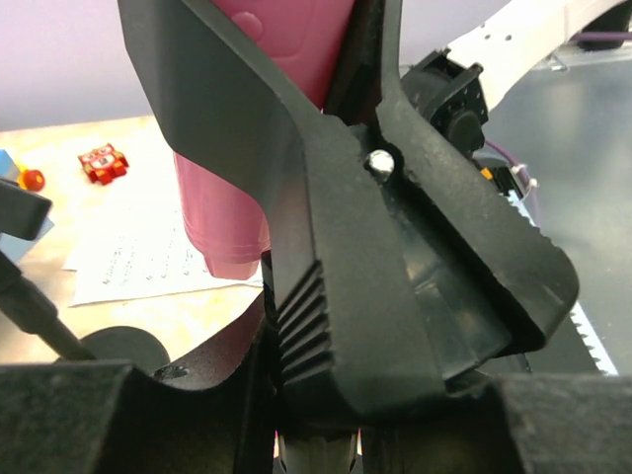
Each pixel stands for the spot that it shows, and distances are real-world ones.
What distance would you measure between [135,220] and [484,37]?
43.3 centimetres

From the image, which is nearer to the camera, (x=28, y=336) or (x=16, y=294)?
(x=16, y=294)

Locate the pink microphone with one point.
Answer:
(225,211)

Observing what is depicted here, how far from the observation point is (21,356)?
0.403 m

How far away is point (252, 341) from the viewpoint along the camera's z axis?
0.089 m

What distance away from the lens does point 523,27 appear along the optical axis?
0.391 meters

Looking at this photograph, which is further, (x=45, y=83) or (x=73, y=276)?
(x=45, y=83)

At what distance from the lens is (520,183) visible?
0.502 m

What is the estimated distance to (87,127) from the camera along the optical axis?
0.685 meters

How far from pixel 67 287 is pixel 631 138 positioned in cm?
70.2

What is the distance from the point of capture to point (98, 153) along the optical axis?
1.960 ft

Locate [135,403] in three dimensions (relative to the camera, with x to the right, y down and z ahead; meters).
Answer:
(-0.014, 0.013, 0.033)

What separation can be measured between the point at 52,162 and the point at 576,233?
0.695 meters

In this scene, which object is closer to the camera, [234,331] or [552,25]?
[234,331]

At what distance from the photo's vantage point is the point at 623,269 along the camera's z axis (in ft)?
1.335

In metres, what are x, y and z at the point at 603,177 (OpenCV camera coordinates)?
(0.341, -0.071, 0.498)

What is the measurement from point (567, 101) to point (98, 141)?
0.704 metres

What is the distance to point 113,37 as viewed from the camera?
660mm
